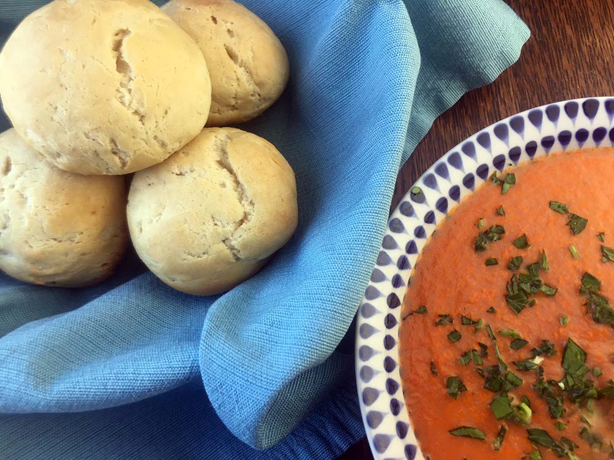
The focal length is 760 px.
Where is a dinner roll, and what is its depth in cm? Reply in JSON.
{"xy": [213, 211], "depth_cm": 31.1}
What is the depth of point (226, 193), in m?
0.31
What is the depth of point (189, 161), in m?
0.32
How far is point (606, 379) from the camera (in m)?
0.31
